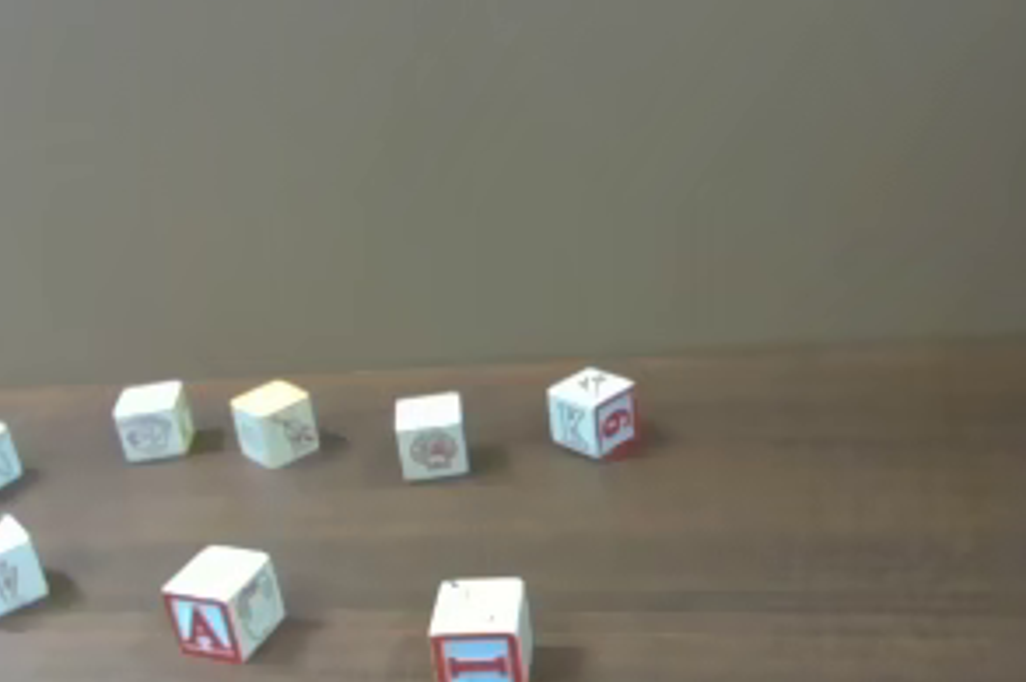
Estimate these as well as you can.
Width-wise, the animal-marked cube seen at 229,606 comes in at 46 mm.
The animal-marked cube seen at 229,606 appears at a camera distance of 407 mm.
